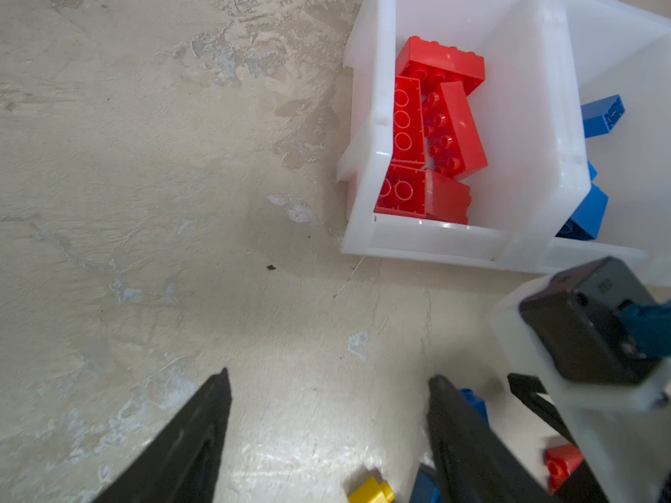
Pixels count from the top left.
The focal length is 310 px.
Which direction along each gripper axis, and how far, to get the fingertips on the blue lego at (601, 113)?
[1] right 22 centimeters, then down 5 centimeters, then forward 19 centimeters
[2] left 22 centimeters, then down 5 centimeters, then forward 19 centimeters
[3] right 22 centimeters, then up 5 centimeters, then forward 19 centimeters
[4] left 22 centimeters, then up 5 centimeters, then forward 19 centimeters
3
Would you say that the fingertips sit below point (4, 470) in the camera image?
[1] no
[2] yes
1
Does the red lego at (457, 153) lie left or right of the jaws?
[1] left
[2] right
2
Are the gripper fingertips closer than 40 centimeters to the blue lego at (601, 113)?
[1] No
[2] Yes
2
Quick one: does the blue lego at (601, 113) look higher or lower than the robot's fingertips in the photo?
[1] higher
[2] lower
1
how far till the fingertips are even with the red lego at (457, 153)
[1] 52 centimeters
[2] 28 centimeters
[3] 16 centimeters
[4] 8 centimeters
3
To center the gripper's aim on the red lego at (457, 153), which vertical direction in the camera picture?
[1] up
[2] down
1
